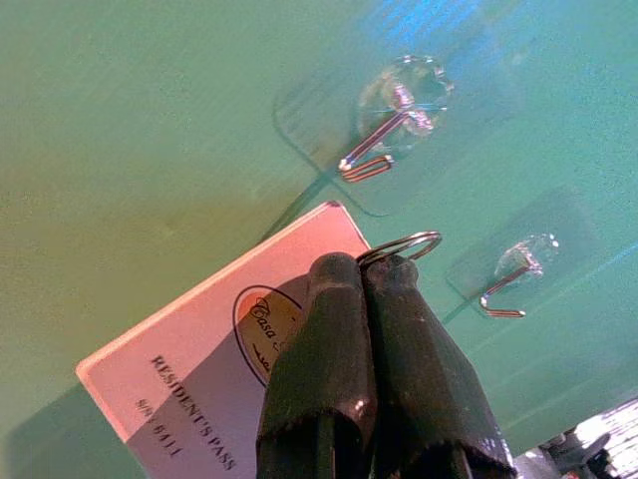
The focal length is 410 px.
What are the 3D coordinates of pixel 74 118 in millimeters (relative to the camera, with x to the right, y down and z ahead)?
(-67, -33, 108)

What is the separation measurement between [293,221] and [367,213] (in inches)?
1.06

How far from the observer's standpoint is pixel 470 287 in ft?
0.586

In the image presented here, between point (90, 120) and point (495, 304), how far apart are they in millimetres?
177

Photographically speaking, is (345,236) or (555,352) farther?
(555,352)

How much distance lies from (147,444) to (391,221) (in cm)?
9.9

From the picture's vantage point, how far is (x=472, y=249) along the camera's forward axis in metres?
0.164

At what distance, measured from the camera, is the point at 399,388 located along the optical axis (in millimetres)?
61

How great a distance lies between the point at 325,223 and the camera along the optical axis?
0.388ft

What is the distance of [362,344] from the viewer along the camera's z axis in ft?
0.216

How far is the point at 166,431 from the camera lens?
10.3 cm

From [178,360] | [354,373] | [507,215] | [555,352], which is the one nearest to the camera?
[354,373]

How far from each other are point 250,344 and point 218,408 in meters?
0.018

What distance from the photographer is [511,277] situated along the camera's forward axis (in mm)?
179

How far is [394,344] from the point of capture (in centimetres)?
6.6

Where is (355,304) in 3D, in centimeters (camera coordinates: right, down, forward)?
(0.6, 1.1, 7.4)

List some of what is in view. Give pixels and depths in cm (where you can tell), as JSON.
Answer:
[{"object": "pale resident pass card", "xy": [199, 369], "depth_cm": 10.5}, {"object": "metal key ring", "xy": [404, 244]}]

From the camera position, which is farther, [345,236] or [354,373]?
[345,236]
